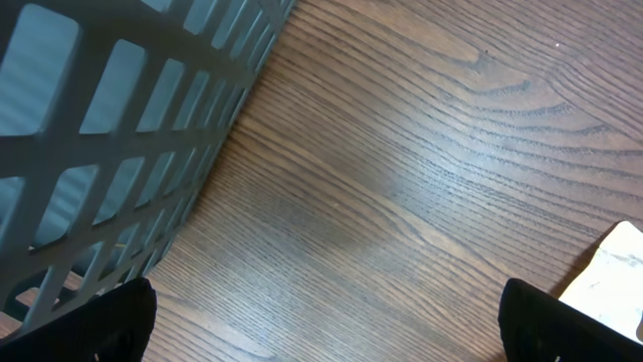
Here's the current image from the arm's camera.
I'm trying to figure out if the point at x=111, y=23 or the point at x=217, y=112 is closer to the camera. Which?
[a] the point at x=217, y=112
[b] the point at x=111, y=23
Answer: b
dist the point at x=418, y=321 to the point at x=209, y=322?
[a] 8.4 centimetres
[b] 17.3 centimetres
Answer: b
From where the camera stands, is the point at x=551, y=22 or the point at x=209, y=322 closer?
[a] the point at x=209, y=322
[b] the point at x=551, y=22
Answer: b
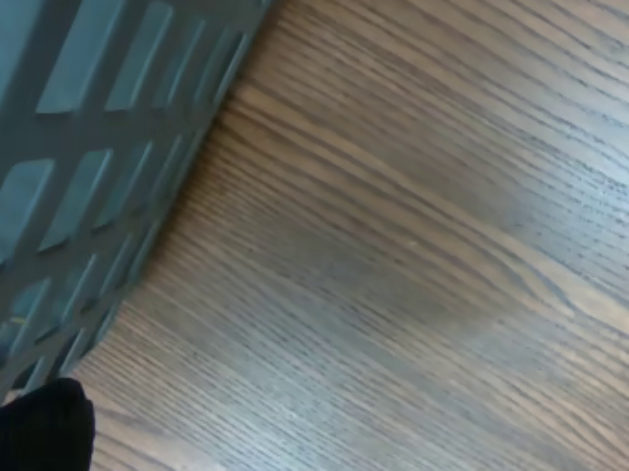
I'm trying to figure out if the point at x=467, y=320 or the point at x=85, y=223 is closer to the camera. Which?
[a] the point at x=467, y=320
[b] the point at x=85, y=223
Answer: b
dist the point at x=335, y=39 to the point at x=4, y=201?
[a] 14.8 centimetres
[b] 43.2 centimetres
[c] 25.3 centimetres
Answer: a
